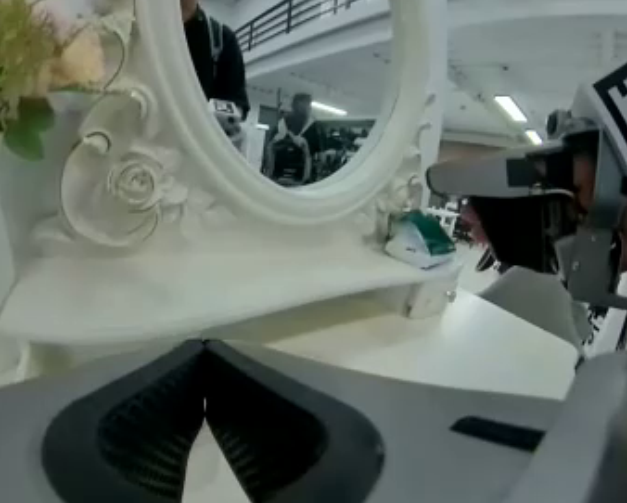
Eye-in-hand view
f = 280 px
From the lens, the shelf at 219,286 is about 29.6 centimeters away.
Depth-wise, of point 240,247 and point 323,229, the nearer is point 240,247.
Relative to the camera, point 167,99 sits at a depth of 23.7 centimeters.
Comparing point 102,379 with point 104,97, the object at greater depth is point 104,97.
